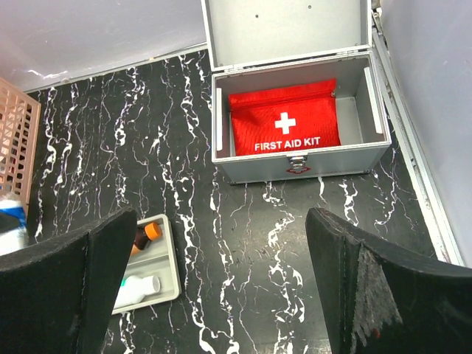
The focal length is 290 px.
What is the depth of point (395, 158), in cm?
50.0
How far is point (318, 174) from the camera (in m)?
0.501
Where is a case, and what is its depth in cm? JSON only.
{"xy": [274, 43], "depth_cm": 48.7}
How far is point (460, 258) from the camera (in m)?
0.439
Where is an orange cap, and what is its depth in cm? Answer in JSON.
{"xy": [153, 231], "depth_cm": 50.3}
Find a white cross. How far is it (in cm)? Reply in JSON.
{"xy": [284, 123], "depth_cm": 50.4}
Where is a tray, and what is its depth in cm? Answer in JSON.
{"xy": [156, 259], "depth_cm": 52.3}
